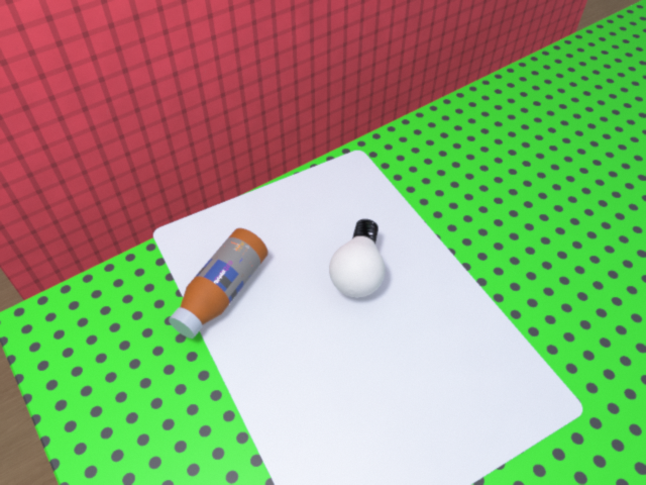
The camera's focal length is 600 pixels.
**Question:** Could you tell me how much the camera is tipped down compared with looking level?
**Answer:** around 52 degrees

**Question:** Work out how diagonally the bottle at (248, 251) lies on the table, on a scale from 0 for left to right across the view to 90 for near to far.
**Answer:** around 60 degrees

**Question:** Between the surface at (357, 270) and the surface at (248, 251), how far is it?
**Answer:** around 0.12 m

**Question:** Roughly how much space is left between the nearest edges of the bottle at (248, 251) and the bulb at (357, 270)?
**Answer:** around 0.07 m

